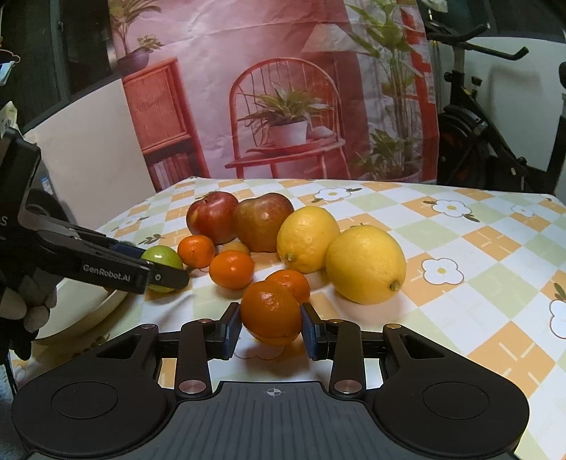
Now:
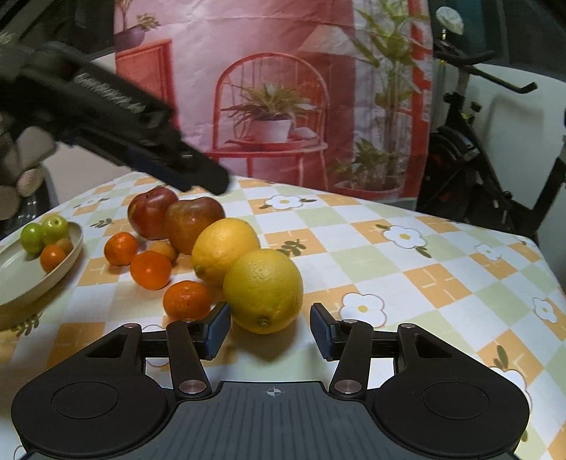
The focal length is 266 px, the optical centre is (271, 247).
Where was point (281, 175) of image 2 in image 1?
[306, 176]
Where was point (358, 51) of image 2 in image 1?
[358, 44]
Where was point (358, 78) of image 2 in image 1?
[363, 71]
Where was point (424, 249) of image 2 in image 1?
[471, 216]
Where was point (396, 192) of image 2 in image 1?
[415, 177]
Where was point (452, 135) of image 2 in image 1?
[459, 112]
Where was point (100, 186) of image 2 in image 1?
[134, 207]
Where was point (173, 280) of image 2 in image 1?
[256, 276]
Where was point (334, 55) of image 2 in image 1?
[336, 52]
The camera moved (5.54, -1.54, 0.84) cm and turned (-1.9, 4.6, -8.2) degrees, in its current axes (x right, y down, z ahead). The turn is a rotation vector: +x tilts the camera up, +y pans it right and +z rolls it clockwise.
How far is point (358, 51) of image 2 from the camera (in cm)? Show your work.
Match in image 1: (358, 44)
Lens distortion: too large to triangulate
Depth by eye ≈ 74.1 cm
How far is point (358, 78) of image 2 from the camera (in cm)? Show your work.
Match in image 1: (363, 71)
Lens distortion: too large to triangulate
Depth by eye ≈ 80.4 cm
